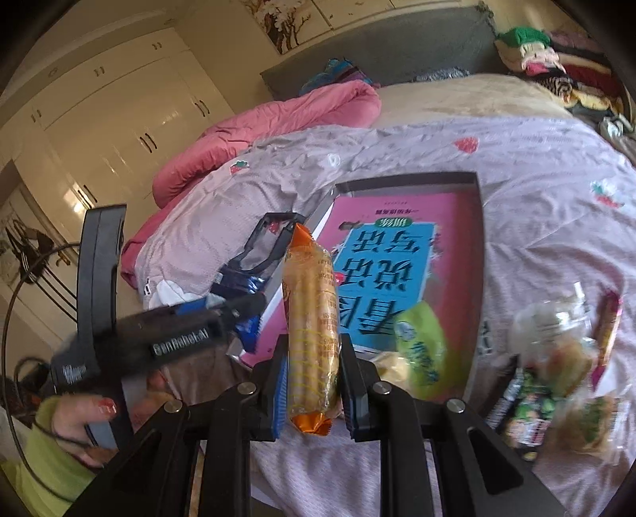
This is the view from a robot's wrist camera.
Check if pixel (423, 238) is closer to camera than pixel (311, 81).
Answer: Yes.
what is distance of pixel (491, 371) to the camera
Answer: Looking through the camera, pixel (491, 371) is about 142 millimetres away.
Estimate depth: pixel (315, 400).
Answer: From where the picture was taken, pixel (315, 400) is about 86 millimetres away.
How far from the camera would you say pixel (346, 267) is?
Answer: In camera coordinates, pixel (346, 267) has a depth of 281 millimetres.
